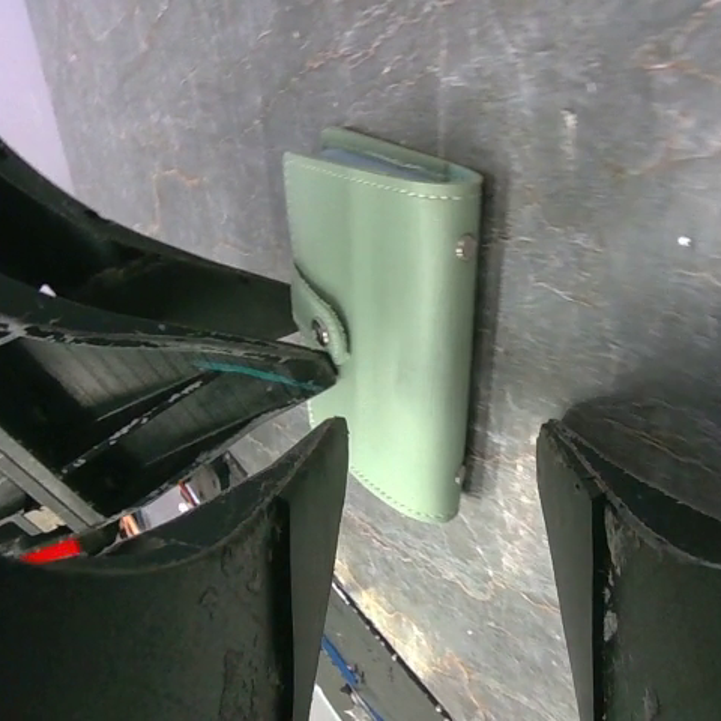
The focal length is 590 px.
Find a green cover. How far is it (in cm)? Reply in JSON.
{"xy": [383, 278], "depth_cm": 16.0}
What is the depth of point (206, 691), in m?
0.067
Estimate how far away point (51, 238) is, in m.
0.185
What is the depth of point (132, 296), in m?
0.201
